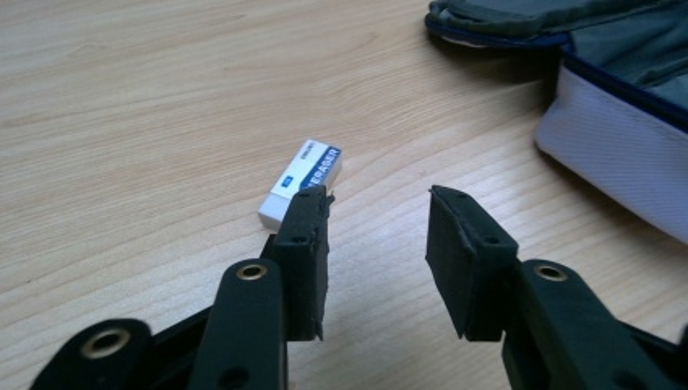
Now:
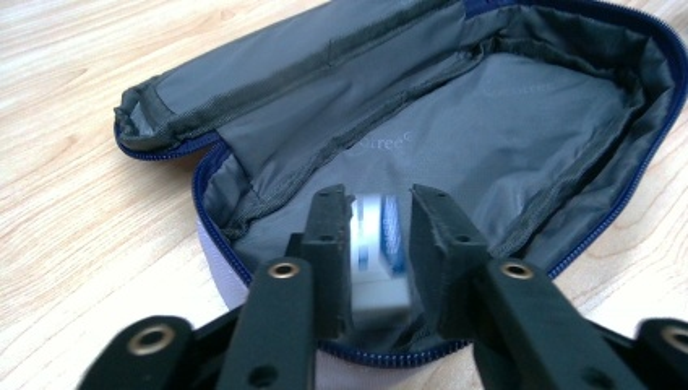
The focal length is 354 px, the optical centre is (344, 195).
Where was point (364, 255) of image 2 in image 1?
out of view
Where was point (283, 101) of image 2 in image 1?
[625, 22]
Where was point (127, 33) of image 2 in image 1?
out of view
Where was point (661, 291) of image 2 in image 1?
out of view
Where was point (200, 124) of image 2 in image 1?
[558, 23]
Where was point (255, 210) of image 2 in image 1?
hidden
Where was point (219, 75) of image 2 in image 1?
out of view
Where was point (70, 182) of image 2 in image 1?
[381, 65]
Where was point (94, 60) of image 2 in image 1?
out of view
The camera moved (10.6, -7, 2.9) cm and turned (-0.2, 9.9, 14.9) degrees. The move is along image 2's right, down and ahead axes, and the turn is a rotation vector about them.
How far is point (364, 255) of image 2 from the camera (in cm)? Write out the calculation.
In image 1: out of view, so can't triangulate
Depth ≈ 9.1 cm
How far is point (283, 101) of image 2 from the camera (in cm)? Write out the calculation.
In image 1: (625, 22)
Lens distortion: small
With the camera's turn undone = (625, 22) rotated by (0.2, -9.9, -14.9) degrees = (491, -15)
Parallax in x = 491 - 283 = 208 px
Pixels from centre = 491 - 344 = 147 px
Depth = (focal length * move right - pixels from centre * move ahead) / parallax = (354 * 10.6 - 147 * 2.9) / 208 = (3752.4 - 426.3) / 208 = 3326.1 / 208 = 16.0 cm
